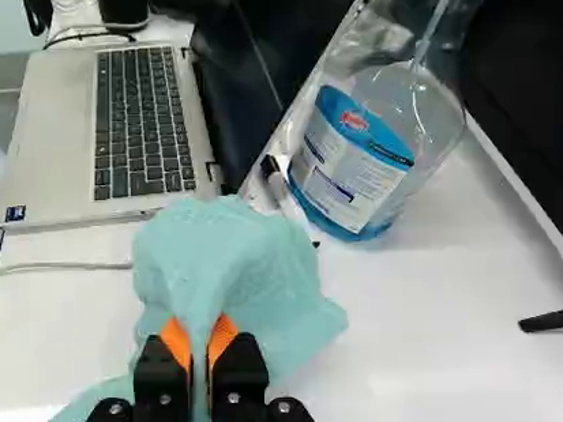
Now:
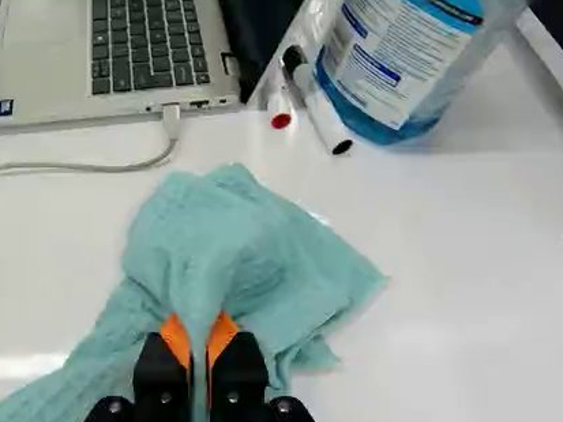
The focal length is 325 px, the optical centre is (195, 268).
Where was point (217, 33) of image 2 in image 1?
[203, 144]
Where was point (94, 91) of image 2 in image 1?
[96, 197]
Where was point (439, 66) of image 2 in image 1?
[383, 191]
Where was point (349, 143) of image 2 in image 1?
[317, 244]
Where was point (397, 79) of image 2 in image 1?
[351, 197]
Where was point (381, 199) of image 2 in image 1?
[346, 293]
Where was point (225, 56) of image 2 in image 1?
[209, 164]
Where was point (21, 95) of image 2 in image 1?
[32, 201]
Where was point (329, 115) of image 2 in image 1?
[299, 215]
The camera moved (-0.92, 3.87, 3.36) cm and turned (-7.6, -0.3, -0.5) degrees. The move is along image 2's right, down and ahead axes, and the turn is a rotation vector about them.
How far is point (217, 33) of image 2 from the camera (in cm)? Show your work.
Same point in image 1: (203, 144)
Lens distortion: small
Without the rotation = (203, 144) rotated by (7.6, 0.3, 0.5) degrees = (207, 92)
Shift in y = 92 - 33 = 59 px
Pixels from centre = 92 - 268 = -176 px
Depth = (focal length × move down - pixels from centre × move ahead) / shift = (325 × 3.87 - (-176) × 3.36) / 59 = (1257.75 - (-591.36)) / 59 = 1849.11 / 59 = 31.3 cm
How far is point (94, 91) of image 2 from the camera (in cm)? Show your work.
Same point in image 1: (96, 197)
Lens distortion: small
Without the rotation = (96, 197) rotated by (7.6, 0.3, 0.5) degrees = (95, 149)
Shift in y = 149 - 91 = 58 px
Pixels from centre = 149 - 268 = -119 px
Depth = (focal length × move down - pixels from centre × move ahead) / shift = (325 × 3.87 - (-119) × 3.36) / 58 = (1257.75 - (-399.84)) / 58 = 1657.59 / 58 = 28.6 cm
